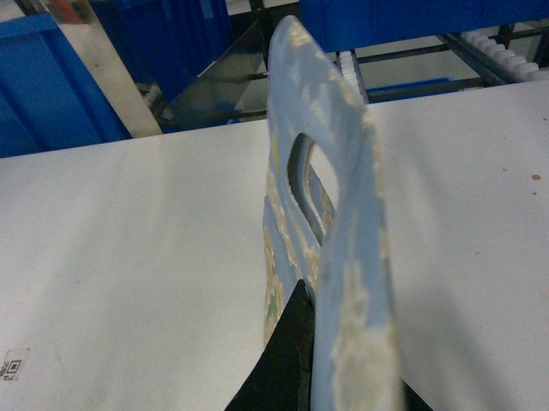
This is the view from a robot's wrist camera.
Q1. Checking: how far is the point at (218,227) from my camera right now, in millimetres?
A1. Around 269 millimetres.

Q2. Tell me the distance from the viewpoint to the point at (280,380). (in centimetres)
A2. Maybe 6.4 centimetres.

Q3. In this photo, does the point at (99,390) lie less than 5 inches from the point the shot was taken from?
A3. no

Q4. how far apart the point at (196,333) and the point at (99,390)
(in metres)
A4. Roughly 0.064 metres.

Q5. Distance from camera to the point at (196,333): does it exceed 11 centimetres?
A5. yes

